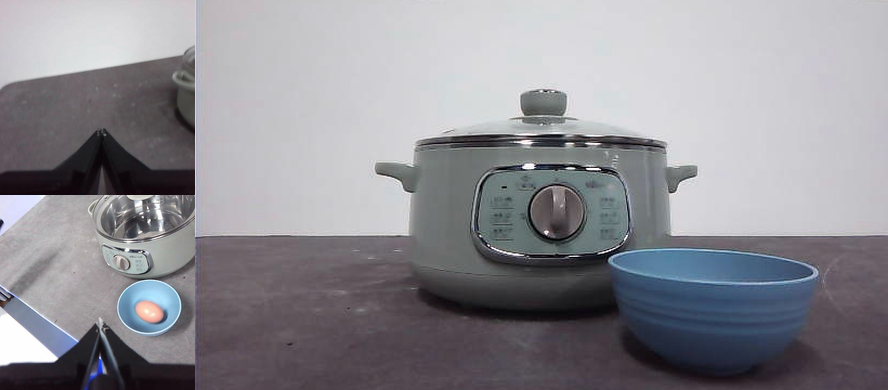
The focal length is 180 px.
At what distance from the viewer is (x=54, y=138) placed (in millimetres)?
413

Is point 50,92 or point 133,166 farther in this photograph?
point 50,92

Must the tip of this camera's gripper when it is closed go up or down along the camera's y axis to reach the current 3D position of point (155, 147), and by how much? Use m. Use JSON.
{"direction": "down", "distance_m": 0.068}

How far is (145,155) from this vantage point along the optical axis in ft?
1.100

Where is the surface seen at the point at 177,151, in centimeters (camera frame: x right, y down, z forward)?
(14.6, 9.7, 33.4)

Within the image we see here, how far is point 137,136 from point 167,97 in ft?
0.585

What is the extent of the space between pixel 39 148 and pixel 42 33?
474 mm

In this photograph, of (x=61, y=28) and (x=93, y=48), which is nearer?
(x=61, y=28)

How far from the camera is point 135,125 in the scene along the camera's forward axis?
414 mm

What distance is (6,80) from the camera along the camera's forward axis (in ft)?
2.510

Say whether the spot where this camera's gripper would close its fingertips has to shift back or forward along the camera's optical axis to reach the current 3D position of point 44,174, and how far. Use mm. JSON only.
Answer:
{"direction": "back", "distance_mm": 76}

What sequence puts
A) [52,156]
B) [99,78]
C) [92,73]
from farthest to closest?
[92,73] → [99,78] → [52,156]

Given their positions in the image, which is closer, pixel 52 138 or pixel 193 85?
pixel 193 85

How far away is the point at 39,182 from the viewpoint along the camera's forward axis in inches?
2.11

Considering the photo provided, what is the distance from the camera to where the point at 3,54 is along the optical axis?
718mm

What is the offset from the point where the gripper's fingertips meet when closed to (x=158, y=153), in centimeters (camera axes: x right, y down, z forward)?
(10.9, 7.5, 20.3)

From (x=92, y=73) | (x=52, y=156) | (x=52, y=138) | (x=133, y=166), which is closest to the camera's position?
(x=133, y=166)

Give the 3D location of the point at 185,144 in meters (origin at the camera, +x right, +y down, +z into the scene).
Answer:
(0.165, 0.088, 0.345)

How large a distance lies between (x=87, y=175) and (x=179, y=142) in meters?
0.320

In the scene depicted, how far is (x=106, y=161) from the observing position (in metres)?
0.101

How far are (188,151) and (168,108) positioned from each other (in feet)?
0.472

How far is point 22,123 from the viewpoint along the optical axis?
48.8cm

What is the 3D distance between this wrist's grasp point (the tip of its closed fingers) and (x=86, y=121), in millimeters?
327

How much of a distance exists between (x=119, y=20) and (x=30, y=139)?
543 mm

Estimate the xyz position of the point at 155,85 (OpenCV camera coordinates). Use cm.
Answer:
(17.8, -3.6, 56.9)

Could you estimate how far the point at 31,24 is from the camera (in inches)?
26.94

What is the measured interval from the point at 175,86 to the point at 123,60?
29.7cm
